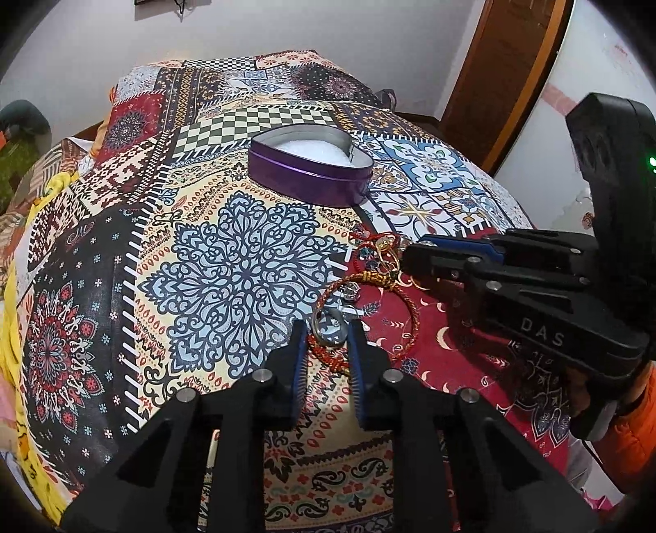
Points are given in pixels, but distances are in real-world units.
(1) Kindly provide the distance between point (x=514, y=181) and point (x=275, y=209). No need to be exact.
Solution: Approximately 1.25 m
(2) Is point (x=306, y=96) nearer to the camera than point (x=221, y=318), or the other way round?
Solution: Point (x=221, y=318)
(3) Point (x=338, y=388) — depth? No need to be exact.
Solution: Approximately 0.11 m
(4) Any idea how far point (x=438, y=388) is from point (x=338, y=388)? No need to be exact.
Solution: Approximately 0.05 m
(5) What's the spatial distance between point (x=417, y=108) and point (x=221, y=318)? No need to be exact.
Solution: Approximately 2.30 m
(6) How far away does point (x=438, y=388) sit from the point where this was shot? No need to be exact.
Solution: Approximately 0.10 m
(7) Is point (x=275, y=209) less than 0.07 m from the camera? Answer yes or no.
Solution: No
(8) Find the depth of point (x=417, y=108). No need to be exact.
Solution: Approximately 1.78 m
